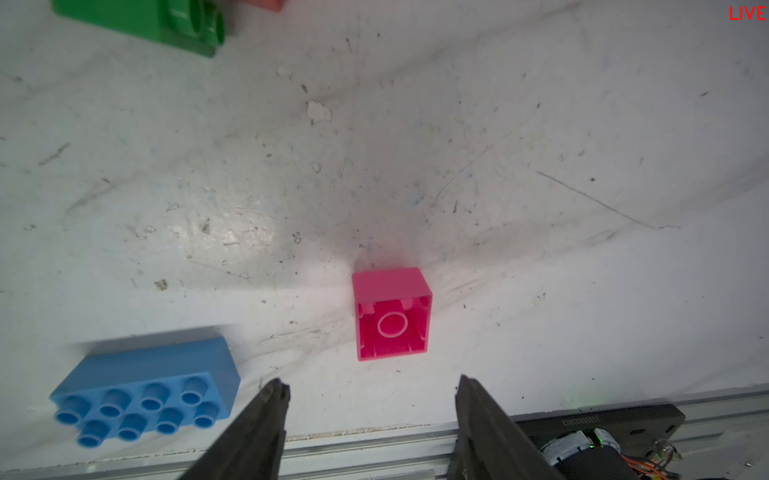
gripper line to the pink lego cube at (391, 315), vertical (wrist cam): up: 0.009 m
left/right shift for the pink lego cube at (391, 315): right: 0.006 m
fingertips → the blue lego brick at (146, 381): 0.099 m
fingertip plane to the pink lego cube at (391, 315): 0.027 m
